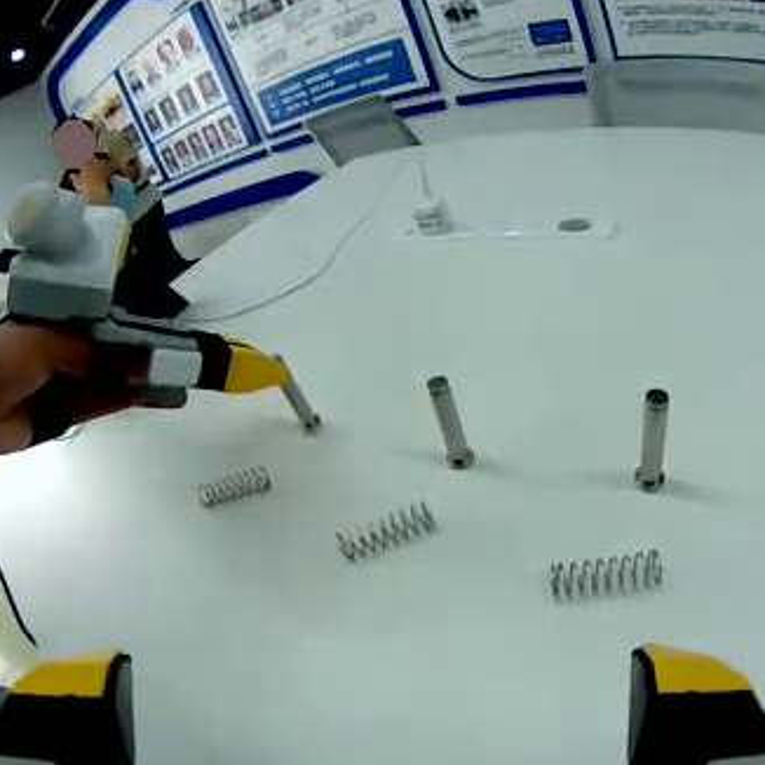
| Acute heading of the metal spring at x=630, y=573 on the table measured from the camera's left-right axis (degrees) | 9 |
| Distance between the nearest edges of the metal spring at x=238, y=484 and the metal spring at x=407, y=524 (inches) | 3.2 |
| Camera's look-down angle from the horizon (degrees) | 34 |
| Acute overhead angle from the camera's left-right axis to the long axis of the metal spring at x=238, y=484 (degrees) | 7 |
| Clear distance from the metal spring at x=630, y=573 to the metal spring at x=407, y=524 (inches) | 2.7 |
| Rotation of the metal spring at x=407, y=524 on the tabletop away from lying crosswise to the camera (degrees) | 12 |
